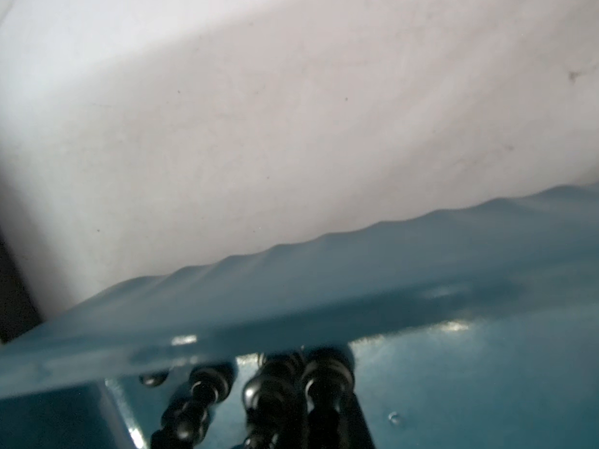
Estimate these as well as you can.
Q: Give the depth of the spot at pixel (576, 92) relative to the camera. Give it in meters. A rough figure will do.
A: Roughly 0.08 meters
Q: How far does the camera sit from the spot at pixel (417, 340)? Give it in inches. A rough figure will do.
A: Roughly 4 inches
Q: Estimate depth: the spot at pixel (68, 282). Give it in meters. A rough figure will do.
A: Roughly 0.13 meters
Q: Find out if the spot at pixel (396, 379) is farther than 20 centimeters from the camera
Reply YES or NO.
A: NO
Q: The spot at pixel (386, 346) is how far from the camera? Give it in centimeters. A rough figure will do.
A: Roughly 11 centimeters
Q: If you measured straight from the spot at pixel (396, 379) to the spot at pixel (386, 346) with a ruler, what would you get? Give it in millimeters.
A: Roughly 13 millimeters
